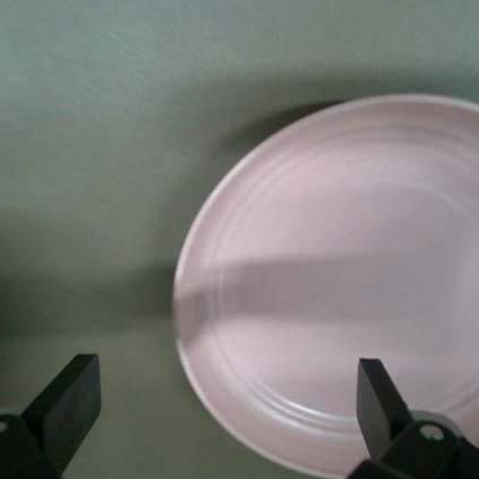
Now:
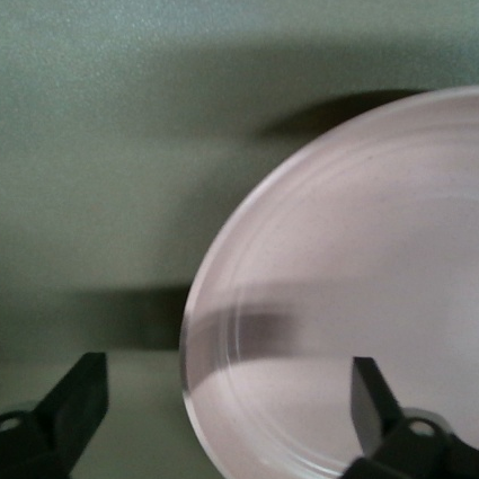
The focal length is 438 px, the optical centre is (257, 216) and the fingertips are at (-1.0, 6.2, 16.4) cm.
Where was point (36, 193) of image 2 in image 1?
[62, 187]
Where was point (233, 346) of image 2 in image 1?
[218, 310]
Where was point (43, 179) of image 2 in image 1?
[67, 176]
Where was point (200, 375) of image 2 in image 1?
[191, 337]
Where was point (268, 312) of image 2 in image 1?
[245, 280]
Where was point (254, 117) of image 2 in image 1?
[228, 124]
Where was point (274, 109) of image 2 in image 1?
[244, 118]
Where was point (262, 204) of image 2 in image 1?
[232, 191]
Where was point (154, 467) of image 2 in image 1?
[159, 418]
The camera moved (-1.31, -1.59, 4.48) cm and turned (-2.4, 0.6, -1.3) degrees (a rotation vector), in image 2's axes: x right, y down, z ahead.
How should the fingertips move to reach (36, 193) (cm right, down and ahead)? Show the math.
Match in image 1: (62, 187)
Lens distortion: small
Without the rotation = (62, 187) rotated by (2.4, -0.6, 1.3) degrees = (57, 164)
Parallax in y = 164 - 193 = -29 px
Pixels from centre = 164 - 216 = -52 px
Depth = (focal length * move down - pixels from centre * move ahead) / parallax = (438 * (-1.59) - (-52) * 4.48) / (-29) = (-696.42 - (-232.96)) / (-29) = -463.46 / (-29) = 16.0 cm
Right of the camera = (x - centre x) * depth / focal length = (36 - 257) * 16.0 / 438 = -8.1 cm
Down from the camera = (y - centre y) * depth / focal length = (193 - 216) * 16.0 / 438 = -0.8 cm
Offset = (right, down, depth) - fingertips = (-8.1, -0.8, 16.0) - (-1.0, 6.2, 16.4) = (-7.1, -7.0, -0.4) cm
If I closed now, would that point be between the fingertips? no
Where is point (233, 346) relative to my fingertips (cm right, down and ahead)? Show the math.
Match in image 1: (218, 310)
Lens distortion: small
Without the rotation = (218, 310) rotated by (2.4, -0.6, 1.3) degrees = (212, 290)
Parallax in y = 290 - 346 = -56 px
Pixels from centre = 290 - 216 = 74 px
Depth = (focal length * move down - pixels from centre * move ahead) / parallax = (438 * (-1.59) - 74 * 4.48) / (-56) = (-696.42 - 331.52) / (-56) = -1027.94 / (-56) = 18.4 cm
Right of the camera = (x - centre x) * depth / focal length = (233 - 257) * 18.4 / 438 = -1.0 cm
Down from the camera = (y - centre y) * depth / focal length = (346 - 216) * 18.4 / 438 = 5.5 cm
Offset = (right, down, depth) - fingertips = (-1.0, 5.5, 18.4) - (-1.0, 6.2, 16.4) = (0.0, -0.7, 2.0) cm
If I closed now, would that point be between the fingertips? no
